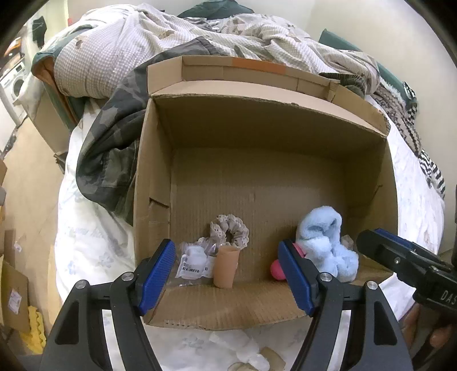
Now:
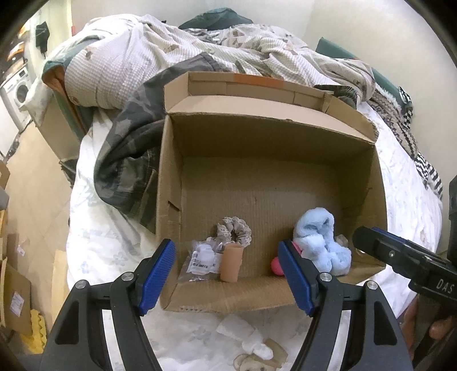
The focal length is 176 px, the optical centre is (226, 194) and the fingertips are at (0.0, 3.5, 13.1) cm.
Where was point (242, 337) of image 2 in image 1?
[236, 347]
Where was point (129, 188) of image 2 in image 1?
[113, 183]
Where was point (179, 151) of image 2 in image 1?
[168, 140]
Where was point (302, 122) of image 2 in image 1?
[310, 108]
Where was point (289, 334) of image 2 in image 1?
[287, 342]
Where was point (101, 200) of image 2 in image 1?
[84, 196]
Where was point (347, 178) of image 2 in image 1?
[354, 173]
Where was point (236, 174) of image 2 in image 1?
[234, 166]
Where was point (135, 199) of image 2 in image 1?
[119, 195]
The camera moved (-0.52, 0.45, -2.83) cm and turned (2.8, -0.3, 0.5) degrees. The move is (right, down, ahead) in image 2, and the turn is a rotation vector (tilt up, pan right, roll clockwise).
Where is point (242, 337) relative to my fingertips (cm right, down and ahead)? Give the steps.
Same point in image 1: (236, 347)
Lens distortion: too large to triangulate
Depth ≈ 16.3 cm
Right of the camera ≈ 2.0 cm
Down from the camera ≈ 17.7 cm
From the fingertips = (right, down, depth) - fingertips = (2.0, 17.7, 16.3) - (0.0, 3.5, 13.1) = (2.0, 14.2, 3.2) cm
Between the fingers? no
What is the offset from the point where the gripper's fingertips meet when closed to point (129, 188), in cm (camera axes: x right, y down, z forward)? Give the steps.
Same point in image 1: (113, 183)
Lens distortion: too large to triangulate
Depth ≈ 20.6 cm
Right of the camera ≈ -12.7 cm
Down from the camera ≈ -0.8 cm
From the fingertips = (right, down, depth) - fingertips = (-12.7, -0.8, 20.6) - (0.0, 3.5, 13.1) = (-12.7, -4.3, 7.5) cm
Between the fingers? no
